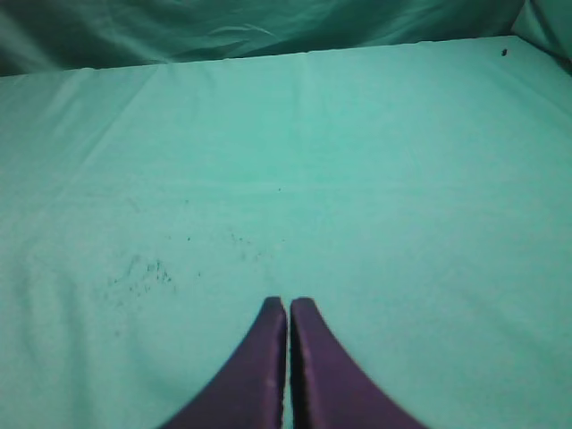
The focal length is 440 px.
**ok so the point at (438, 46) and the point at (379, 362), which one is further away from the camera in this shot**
the point at (438, 46)

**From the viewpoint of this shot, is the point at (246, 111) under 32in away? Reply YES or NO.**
YES

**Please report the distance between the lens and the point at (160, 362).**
roughly 10.9in

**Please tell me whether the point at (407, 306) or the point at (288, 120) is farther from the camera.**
the point at (288, 120)

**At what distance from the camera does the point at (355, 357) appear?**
roughly 10.3in

